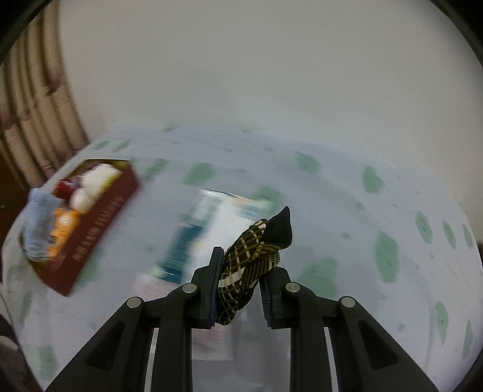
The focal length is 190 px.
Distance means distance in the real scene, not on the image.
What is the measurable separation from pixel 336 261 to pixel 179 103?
17.85 inches

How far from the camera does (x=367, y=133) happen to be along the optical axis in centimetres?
28.1

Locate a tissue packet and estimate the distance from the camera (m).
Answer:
(208,229), 0.193 m

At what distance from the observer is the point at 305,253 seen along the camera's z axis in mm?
196

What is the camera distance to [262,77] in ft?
0.957

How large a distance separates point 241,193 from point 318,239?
0.122 meters

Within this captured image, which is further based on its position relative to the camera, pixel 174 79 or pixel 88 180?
pixel 174 79

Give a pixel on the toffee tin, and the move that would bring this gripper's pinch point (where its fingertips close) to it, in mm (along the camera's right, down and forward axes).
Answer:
(99,223), offset (-202, -9, 80)

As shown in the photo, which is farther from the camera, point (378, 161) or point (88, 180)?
point (378, 161)

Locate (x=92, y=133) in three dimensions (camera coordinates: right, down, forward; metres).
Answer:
(-0.678, -0.325, 0.602)

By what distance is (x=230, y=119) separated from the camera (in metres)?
0.379

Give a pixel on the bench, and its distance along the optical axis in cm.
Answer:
[332,193], 25.8 cm

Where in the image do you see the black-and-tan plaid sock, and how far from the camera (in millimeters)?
(249, 272), 83 millimeters

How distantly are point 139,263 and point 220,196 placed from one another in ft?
0.445

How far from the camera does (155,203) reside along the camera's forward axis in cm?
26.1

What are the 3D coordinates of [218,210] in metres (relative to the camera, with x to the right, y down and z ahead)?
(-0.026, 0.007, 0.216)

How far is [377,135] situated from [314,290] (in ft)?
1.027

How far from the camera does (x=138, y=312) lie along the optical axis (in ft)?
0.183

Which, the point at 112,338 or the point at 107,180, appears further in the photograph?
the point at 107,180

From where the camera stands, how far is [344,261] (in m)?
0.183

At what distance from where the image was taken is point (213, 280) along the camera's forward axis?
0.262 ft
